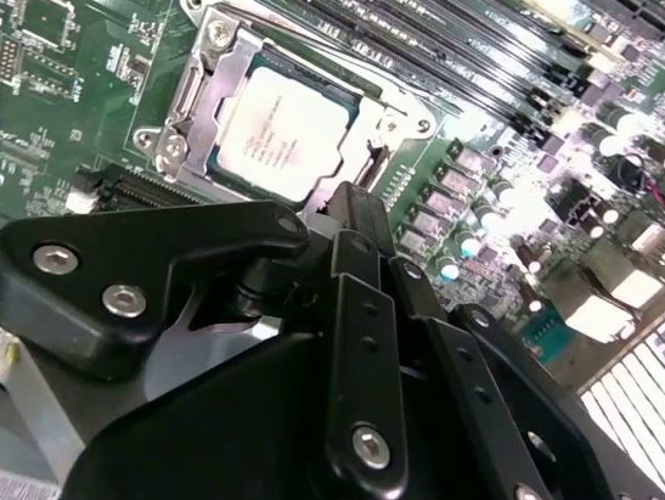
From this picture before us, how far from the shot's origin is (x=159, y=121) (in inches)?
7.35

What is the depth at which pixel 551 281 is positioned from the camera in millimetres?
225

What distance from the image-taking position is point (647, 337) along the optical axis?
0.651 feet

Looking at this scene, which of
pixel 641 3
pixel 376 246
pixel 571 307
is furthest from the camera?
pixel 571 307

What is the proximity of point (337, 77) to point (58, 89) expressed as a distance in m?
0.107

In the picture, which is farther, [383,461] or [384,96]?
[384,96]

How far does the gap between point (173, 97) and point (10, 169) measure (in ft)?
0.267

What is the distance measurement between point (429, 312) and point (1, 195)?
192 millimetres

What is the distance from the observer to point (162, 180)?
20.0 centimetres

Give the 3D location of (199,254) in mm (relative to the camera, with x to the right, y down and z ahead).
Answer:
(-25, 1, 92)

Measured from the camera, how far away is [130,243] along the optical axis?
84 millimetres

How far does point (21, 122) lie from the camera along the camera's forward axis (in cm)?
18.6

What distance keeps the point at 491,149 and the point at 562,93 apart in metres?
0.033

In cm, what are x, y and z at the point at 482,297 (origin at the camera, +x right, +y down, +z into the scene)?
(7.2, 2.3, 23.4)

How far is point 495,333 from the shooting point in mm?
121

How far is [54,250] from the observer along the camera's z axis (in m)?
0.074

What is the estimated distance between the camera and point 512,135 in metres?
0.192

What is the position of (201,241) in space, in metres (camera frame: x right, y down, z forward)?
(-0.026, -0.002, 0.094)

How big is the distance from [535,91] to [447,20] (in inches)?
1.68

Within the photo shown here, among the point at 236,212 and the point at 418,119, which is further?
the point at 418,119

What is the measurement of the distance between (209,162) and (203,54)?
1.60 inches

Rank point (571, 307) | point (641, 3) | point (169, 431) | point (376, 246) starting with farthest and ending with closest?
1. point (571, 307)
2. point (641, 3)
3. point (376, 246)
4. point (169, 431)
